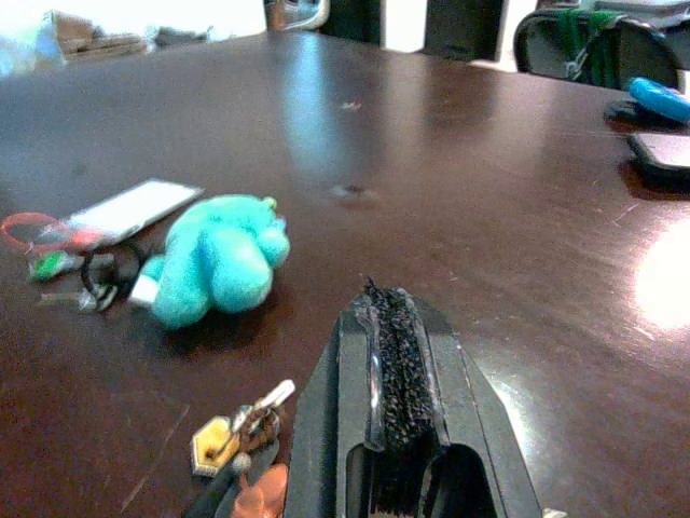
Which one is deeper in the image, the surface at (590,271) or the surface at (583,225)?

surface at (583,225)

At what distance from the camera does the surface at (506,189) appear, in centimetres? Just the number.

34.6

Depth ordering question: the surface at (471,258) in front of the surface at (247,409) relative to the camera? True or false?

False

